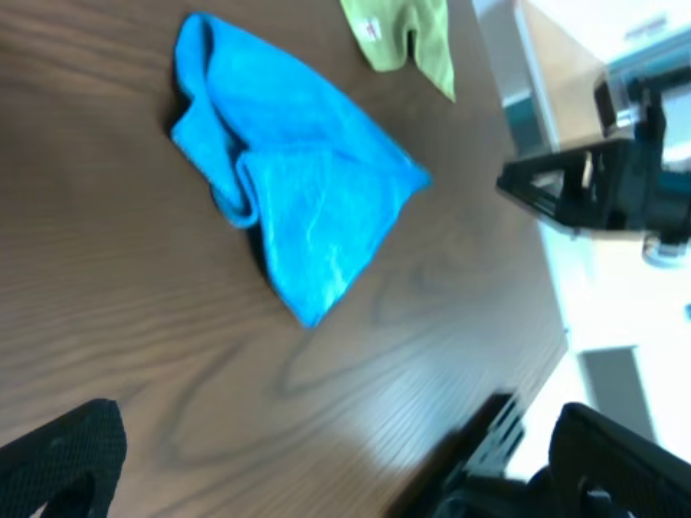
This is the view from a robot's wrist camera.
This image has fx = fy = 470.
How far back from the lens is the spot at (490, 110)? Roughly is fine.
0.84 m.
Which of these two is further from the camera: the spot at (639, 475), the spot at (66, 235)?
The spot at (66, 235).
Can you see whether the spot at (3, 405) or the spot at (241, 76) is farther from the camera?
The spot at (241, 76).
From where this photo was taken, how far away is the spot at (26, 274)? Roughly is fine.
0.24 m.
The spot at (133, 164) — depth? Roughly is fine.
0.30 m.
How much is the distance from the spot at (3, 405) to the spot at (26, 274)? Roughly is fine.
0.07 m.
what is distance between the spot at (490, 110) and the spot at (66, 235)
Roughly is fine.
0.76 m.
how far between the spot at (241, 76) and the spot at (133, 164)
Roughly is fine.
0.12 m.
